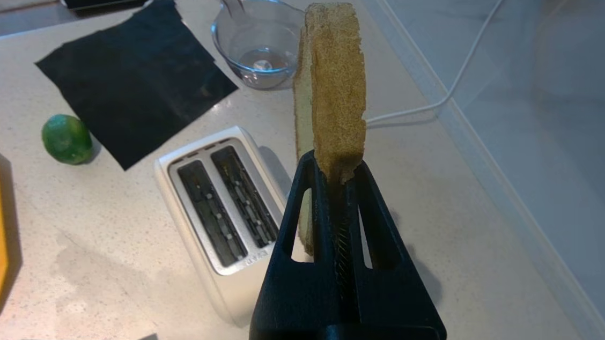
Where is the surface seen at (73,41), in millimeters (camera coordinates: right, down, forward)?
(-421, -236, 629)

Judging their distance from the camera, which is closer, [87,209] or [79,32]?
[87,209]

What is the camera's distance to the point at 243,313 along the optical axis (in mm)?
343

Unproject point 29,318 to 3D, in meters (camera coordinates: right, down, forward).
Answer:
(-0.364, 0.198, 0.447)

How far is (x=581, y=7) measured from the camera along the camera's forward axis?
1.310ft

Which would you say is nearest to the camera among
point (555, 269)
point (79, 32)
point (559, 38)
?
point (559, 38)

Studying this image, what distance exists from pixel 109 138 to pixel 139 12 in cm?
27.8

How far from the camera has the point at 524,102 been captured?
1.634 ft

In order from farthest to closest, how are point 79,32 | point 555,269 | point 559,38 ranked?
point 79,32 > point 555,269 > point 559,38

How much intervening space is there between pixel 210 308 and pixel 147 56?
17.96 inches

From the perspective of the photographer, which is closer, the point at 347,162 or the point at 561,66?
the point at 347,162

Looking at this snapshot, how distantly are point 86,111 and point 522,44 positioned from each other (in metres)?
0.673

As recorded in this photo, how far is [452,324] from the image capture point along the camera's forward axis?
0.485m

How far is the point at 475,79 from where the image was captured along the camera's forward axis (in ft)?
1.846

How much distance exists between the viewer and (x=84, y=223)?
50.3 cm

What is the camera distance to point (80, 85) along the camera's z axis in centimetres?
59.4

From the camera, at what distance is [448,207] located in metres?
0.557

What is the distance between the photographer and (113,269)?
48.2 centimetres

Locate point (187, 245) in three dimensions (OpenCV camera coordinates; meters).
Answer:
(-0.122, 0.080, 0.362)

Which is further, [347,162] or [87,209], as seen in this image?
[87,209]

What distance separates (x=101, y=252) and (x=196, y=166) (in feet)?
0.763

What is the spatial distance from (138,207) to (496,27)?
589mm

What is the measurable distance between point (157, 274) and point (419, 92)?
53.7 cm
